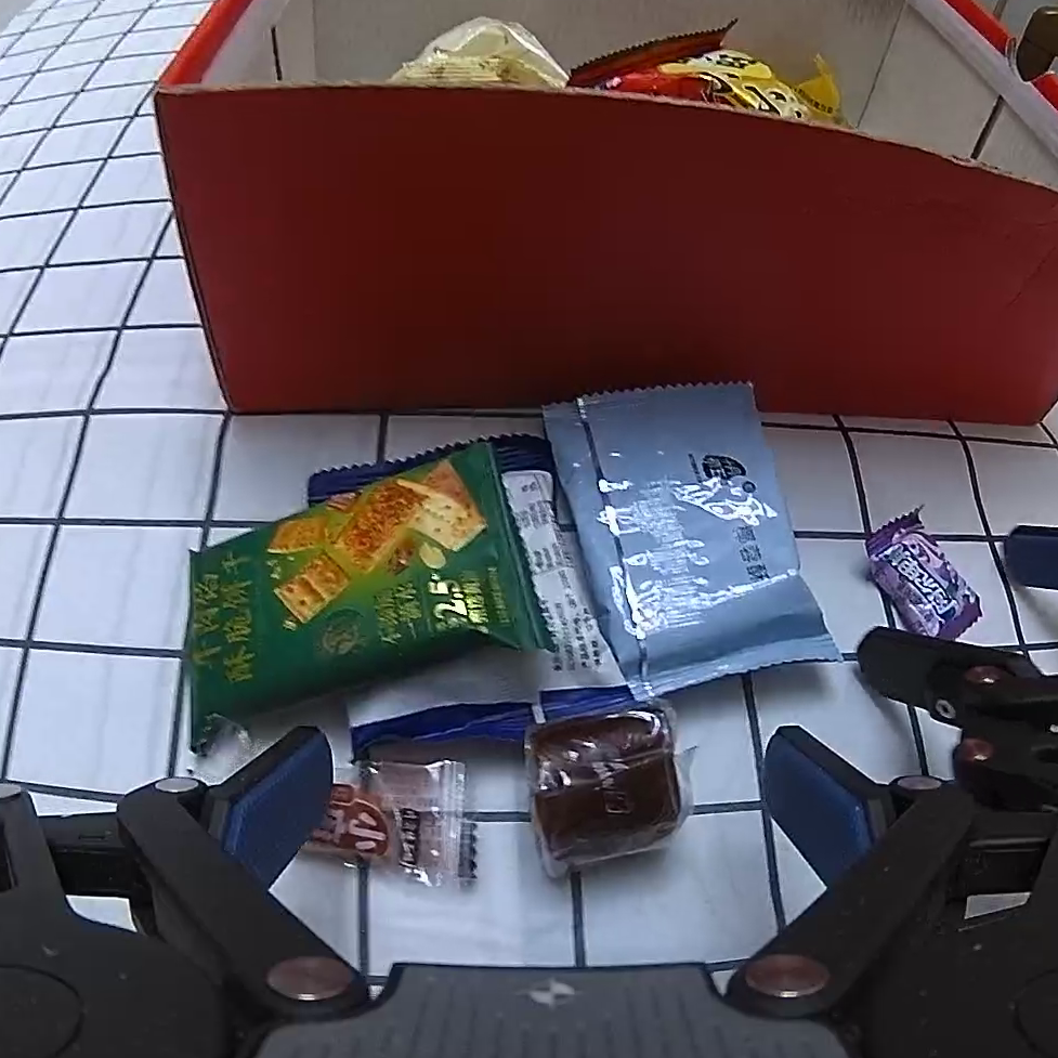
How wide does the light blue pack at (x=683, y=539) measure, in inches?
I'd put it at 2.1 in.
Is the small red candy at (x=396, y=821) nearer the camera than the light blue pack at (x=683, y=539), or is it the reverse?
The small red candy, it seems.
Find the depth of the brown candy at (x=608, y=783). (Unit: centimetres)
I'd estimate 15.2 cm.
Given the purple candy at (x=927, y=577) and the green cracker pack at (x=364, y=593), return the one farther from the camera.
The more distant is the purple candy.
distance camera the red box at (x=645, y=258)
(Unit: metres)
It's 0.184 m away.
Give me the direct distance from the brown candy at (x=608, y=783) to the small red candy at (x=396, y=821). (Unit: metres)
0.048 m or so.
